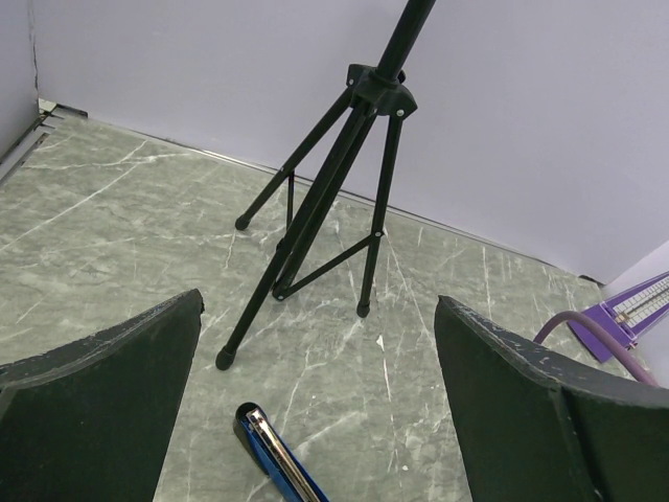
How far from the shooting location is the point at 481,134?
2.271ft

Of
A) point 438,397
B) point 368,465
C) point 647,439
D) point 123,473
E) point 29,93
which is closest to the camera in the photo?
point 647,439

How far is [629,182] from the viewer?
761mm

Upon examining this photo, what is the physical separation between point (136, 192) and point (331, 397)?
1.255 ft

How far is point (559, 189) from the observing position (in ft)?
2.540

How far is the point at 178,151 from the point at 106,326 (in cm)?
33.7

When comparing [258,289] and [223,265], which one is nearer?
[258,289]

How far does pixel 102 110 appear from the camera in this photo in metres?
0.643

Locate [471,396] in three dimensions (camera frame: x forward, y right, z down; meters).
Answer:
(0.108, 0.037, 0.038)

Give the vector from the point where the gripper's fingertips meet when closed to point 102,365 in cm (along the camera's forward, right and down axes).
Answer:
(-6.4, -4.3, 0.6)

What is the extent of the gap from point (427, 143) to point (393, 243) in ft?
0.593

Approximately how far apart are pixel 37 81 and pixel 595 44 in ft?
2.712

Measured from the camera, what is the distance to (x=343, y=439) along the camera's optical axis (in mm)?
449

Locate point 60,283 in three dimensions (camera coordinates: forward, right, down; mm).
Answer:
(438, -295, 33)

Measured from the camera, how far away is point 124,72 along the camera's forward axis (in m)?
0.603

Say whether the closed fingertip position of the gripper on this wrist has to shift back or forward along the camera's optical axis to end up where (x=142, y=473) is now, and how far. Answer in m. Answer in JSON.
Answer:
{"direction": "back", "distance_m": 0.045}

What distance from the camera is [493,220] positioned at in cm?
83.1

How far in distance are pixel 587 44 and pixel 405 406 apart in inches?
22.58

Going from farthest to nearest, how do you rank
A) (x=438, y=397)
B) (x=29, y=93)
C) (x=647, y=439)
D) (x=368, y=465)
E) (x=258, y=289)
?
(x=29, y=93) > (x=438, y=397) > (x=368, y=465) > (x=258, y=289) > (x=647, y=439)

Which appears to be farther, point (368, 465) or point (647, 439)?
point (368, 465)

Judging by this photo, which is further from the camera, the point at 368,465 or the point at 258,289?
the point at 368,465

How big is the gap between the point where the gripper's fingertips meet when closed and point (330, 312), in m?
0.419

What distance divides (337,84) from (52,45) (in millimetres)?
408

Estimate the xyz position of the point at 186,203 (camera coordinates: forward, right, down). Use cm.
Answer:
(59.3, -21.3, -7.3)

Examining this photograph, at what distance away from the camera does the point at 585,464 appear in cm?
6.2

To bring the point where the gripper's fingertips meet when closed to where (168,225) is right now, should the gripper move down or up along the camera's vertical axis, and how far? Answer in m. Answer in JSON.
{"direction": "up", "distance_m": 0.056}

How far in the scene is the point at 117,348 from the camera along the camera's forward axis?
9.2 centimetres
